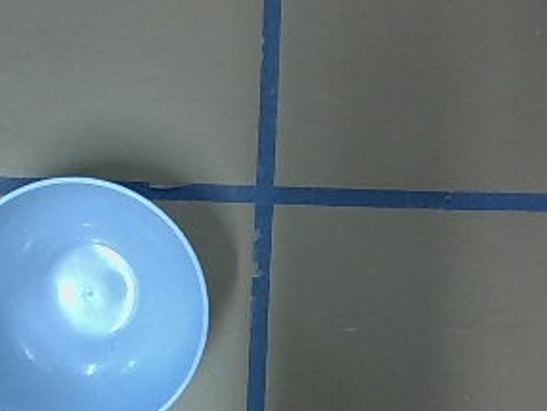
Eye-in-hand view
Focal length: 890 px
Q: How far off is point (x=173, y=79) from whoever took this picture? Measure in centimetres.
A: About 49.5 centimetres.
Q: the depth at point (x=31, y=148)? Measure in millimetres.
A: About 495 millimetres.
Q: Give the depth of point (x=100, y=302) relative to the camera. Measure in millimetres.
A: About 498 millimetres.
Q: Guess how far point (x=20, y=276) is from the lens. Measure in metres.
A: About 0.484 metres.
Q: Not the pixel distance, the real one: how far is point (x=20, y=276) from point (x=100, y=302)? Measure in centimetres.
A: About 4.7 centimetres.
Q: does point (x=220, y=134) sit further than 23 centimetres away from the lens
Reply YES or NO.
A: YES.
